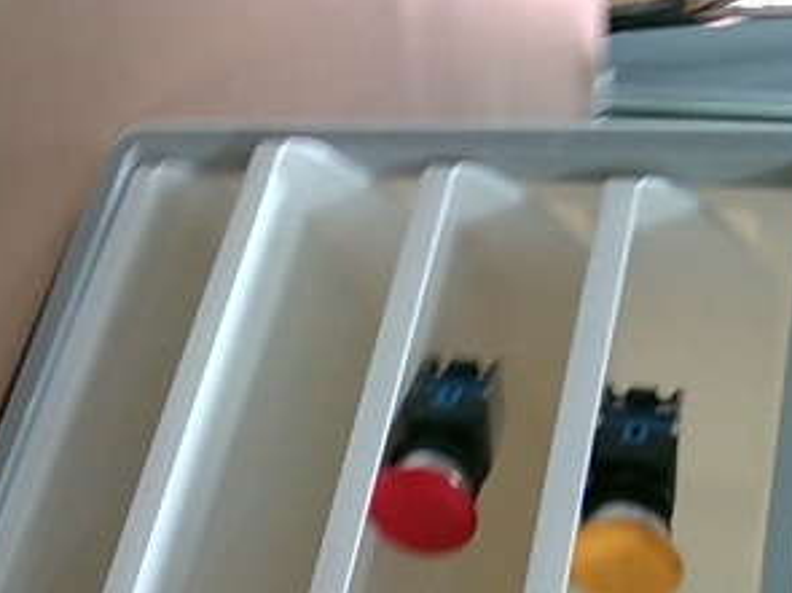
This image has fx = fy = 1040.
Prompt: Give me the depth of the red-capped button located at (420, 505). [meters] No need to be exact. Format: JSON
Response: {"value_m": 0.35}

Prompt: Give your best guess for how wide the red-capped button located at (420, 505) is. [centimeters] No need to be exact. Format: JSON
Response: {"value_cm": 3}

